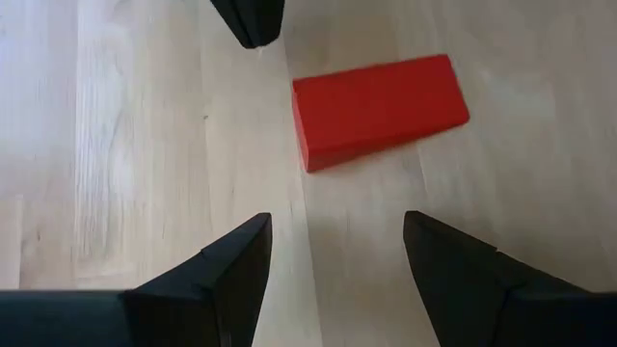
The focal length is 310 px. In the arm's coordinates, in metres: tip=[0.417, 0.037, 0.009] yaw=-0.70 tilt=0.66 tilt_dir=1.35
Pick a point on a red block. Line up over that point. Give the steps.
Red block: at (378, 109)
Where the gripper would land: (348, 232)
Gap right in the picture ≈ 0.016 m
Gap up in the picture ≈ 0.043 m
Picture right, in the arm's axes = (cos(yaw), sin(yaw)) = (cos(-0.70), sin(-0.70)) = (0.765, -0.644)
Picture up, in the arm's axes = (-sin(yaw), cos(yaw)) = (0.644, 0.765)
Move = gap right * picture right + gap up * picture up = 0.016 * (0.765, -0.644) + 0.043 * (0.644, 0.765) = (0.040, 0.023) m
Goal = tip + move = (0.417, 0.037) + (0.040, 0.023) = (0.457, 0.060) m
Length of the move = sqrt(0.040^2 + 0.023^2) = 0.046 m
Lined up already (within 0.02 m)? 0.046 >= 0.02, so no
